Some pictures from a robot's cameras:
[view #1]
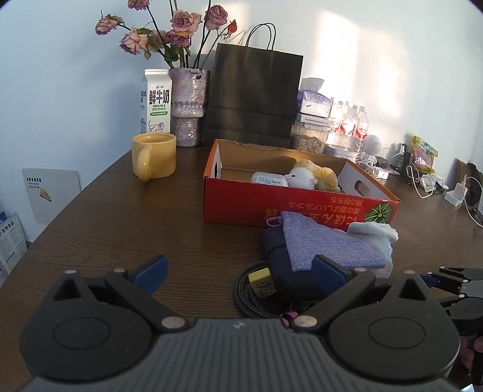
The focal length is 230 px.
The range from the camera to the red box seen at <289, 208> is 0.315 metres.
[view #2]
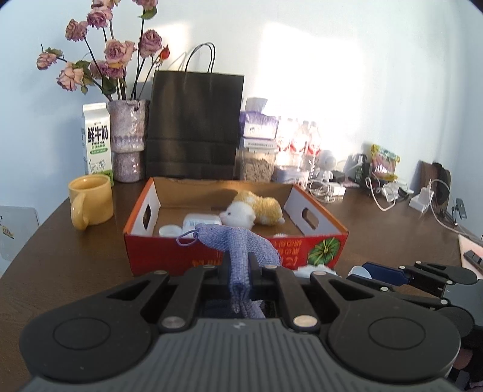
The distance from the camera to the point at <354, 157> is 0.863 metres.
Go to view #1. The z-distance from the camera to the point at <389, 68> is 0.632 metres.
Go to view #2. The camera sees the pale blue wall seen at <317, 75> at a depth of 0.695 metres.
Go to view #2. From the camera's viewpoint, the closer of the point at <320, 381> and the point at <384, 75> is the point at <320, 381>.
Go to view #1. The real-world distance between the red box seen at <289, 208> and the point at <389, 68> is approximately 0.816 metres.
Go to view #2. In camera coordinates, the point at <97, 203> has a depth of 0.371 metres.
